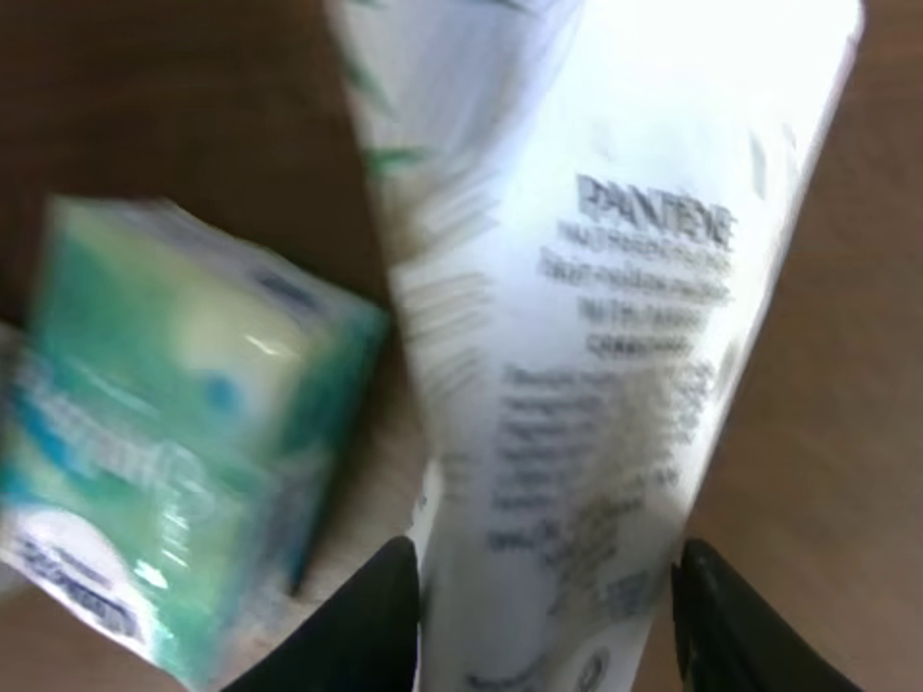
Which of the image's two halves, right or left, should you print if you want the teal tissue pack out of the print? Right.
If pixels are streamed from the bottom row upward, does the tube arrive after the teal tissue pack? Yes.
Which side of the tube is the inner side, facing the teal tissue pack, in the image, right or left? Left.
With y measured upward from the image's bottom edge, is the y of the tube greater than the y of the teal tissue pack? Yes.
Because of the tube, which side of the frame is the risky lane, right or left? Right.
